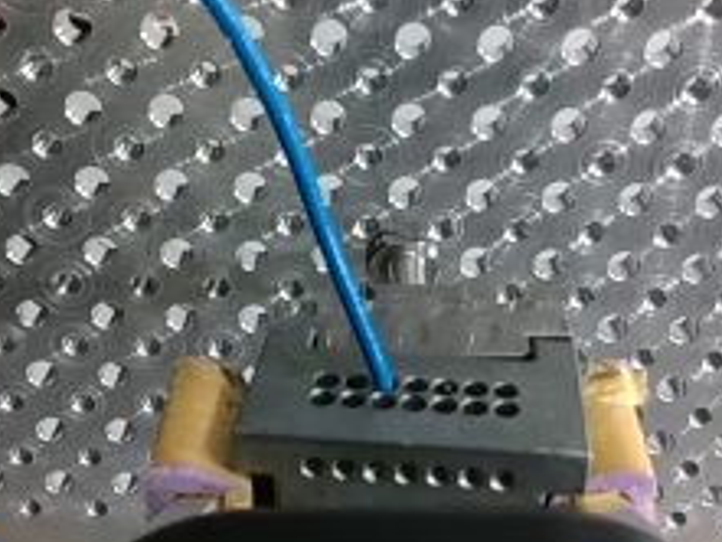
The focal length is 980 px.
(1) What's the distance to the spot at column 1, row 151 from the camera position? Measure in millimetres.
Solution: It's 250 millimetres away.
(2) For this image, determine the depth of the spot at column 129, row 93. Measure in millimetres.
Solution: It's roughly 241 millimetres from the lens.
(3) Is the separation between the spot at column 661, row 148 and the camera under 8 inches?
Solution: No.
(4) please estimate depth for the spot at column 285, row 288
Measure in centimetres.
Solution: Estimated at 27.0 centimetres.
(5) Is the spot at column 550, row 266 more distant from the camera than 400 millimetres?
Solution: No.
